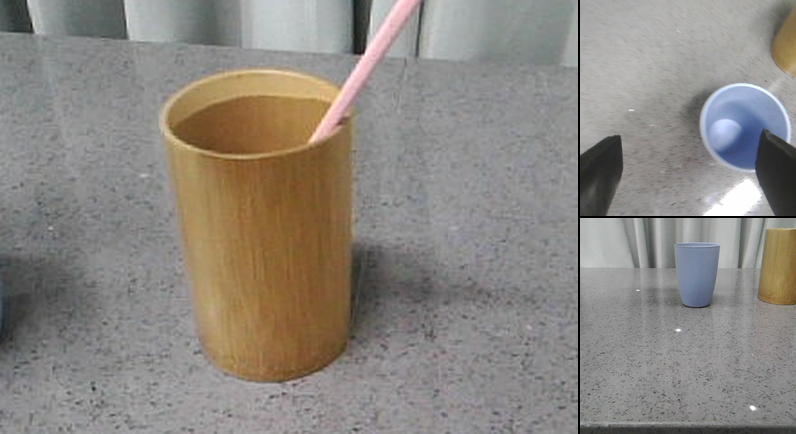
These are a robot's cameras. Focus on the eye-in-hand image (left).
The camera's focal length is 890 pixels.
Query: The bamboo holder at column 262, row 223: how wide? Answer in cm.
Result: Approx. 7.6cm
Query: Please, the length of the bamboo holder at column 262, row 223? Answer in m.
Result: Approx. 0.145m
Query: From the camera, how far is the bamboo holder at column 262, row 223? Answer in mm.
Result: Approx. 369mm
